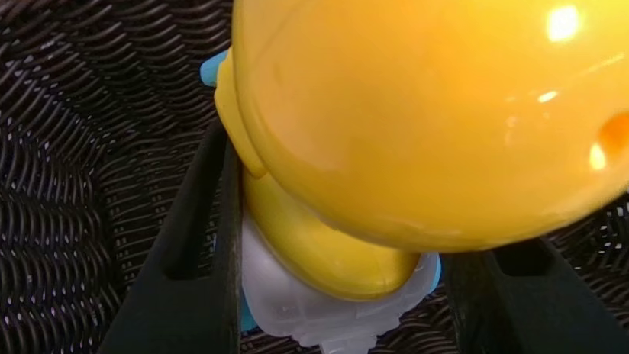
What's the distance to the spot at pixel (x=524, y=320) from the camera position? 0.082 m
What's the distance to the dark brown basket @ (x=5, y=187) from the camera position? 0.183 m
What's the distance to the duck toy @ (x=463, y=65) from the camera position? 0.058 m
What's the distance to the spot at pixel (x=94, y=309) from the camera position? 0.210 m
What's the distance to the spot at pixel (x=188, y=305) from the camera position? 0.082 m
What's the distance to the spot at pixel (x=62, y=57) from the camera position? 0.188 m
